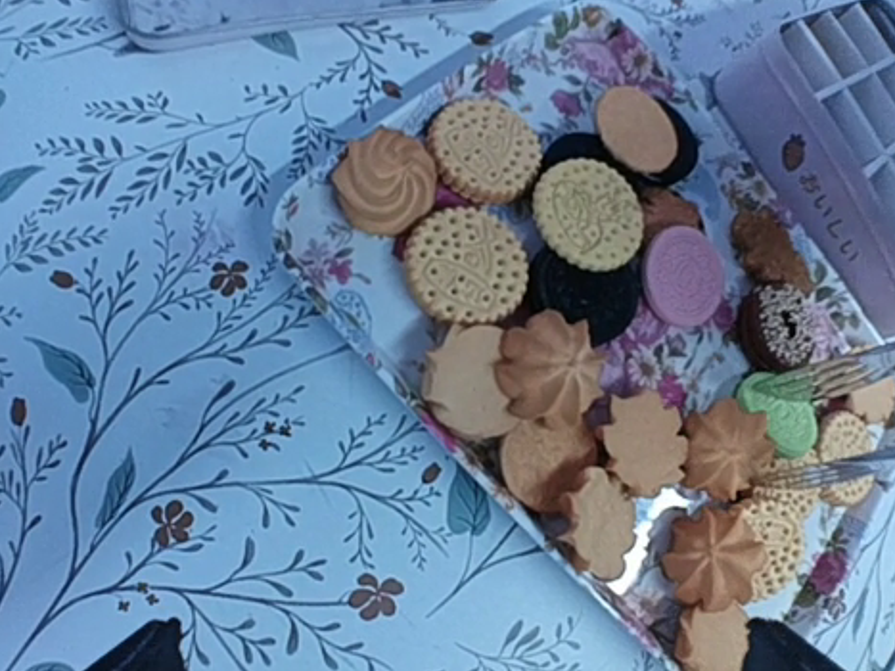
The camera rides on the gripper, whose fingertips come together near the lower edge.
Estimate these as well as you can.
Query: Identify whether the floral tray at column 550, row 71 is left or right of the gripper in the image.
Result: It's right for the floral tray at column 550, row 71.
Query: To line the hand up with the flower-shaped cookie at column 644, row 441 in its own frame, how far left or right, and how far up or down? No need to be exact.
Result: Shift 7 centimeters to the right and 5 centimeters down.
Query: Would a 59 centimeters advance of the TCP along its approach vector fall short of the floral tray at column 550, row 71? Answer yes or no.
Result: no
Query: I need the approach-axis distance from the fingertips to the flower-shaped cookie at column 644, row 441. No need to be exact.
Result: Approximately 14 centimeters.
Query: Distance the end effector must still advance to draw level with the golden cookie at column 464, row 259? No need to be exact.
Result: Something like 17 centimeters.
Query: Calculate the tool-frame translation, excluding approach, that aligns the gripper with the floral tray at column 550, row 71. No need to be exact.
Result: To center the floral tray at column 550, row 71 on the tool axis, the gripper moves 4 centimeters to the right and 8 centimeters up.
